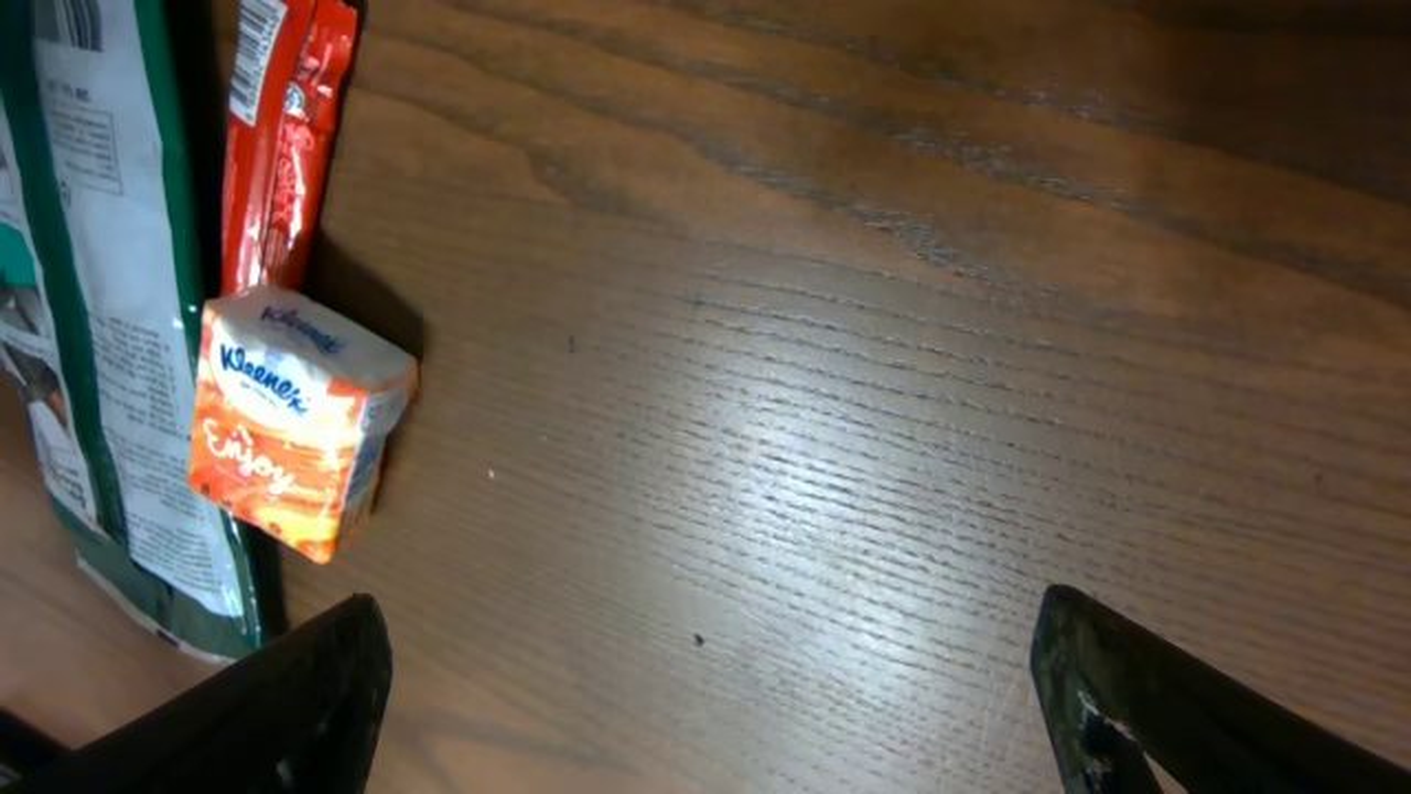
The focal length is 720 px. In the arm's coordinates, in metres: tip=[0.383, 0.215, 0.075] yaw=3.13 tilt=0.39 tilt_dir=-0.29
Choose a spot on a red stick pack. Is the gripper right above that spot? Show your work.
Red stick pack: at (300, 31)
Spot straight below the gripper: (832, 434)
Gap right in the image: about -0.139 m
Gap up in the image: about 0.092 m
Image right, in the arm's axes = (cos(yaw), sin(yaw)) = (cos(3.13), sin(3.13)) = (-1.000, 0.012)
Image up, in the arm's axes = (-sin(yaw), cos(yaw)) = (-0.012, -1.000)
Move = gap right * image right + gap up * image up = -0.139 * (-1.000, 0.012) + 0.092 * (-0.012, -1.000) = (0.138, -0.094) m
New position = tip + move = (0.383, 0.215) + (0.138, -0.094) = (0.521, 0.121) m
Distance to move = sqrt(0.138^2 + (-0.094)^2) = 0.167 m
Lined up (within 0.02 m)? 0.167 >= 0.02, so no
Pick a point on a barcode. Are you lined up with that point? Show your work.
Barcode: at (248, 89)
Spot straight below the gripper: (832, 434)
Gap right in the image: about -0.158 m
Gap up in the image: about 0.079 m
Image right, in the arm's axes = (cos(yaw), sin(yaw)) = (cos(3.13), sin(3.13)) = (-1.000, 0.012)
Image up, in the arm's axes = (-sin(yaw), cos(yaw)) = (-0.012, -1.000)
Move = gap right * image right + gap up * image up = -0.158 * (-1.000, 0.012) + 0.079 * (-0.012, -1.000) = (0.157, -0.081) m
New position = tip + move = (0.383, 0.215) + (0.157, -0.081) = (0.540, 0.134) m
Distance to move = sqrt(0.157^2 + (-0.081)^2) = 0.177 m
Lined up (within 0.02 m)? 0.177 >= 0.02, so no
